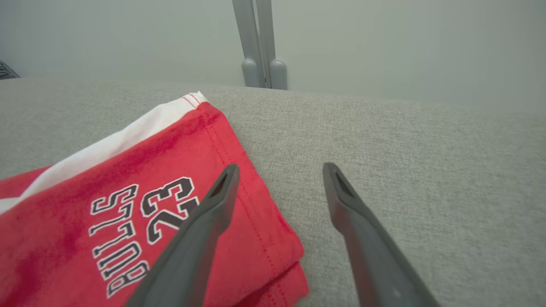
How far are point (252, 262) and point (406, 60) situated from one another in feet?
1.56

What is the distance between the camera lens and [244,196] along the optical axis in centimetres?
12.8

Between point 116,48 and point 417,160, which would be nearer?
point 417,160

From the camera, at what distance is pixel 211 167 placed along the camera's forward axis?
14.1cm

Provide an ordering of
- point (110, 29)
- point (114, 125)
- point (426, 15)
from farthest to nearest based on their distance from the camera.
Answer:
1. point (110, 29)
2. point (426, 15)
3. point (114, 125)

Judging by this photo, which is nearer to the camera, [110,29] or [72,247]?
[72,247]

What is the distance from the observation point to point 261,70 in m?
0.52

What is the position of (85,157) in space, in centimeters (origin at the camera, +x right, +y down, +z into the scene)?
(-12.4, 0.3, 13.8)

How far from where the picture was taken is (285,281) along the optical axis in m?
0.10

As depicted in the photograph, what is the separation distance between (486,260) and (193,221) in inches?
6.01

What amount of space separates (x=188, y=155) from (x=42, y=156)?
0.15 m

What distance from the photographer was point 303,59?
1.530 ft

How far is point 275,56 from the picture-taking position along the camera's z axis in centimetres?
47.8

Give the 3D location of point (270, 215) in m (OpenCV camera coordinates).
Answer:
(-0.001, 0.036, 0.122)

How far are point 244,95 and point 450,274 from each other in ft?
0.69

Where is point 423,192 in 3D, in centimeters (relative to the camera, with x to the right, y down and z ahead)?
(10.0, 2.6, 13.7)

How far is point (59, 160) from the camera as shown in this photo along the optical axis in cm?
17.6

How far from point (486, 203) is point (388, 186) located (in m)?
0.06

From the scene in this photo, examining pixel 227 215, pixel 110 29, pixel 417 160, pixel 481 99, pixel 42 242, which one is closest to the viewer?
pixel 227 215

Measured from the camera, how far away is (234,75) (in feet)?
1.79

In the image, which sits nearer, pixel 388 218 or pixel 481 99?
pixel 388 218

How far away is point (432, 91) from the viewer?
0.45m

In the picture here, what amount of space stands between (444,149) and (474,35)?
0.35 m
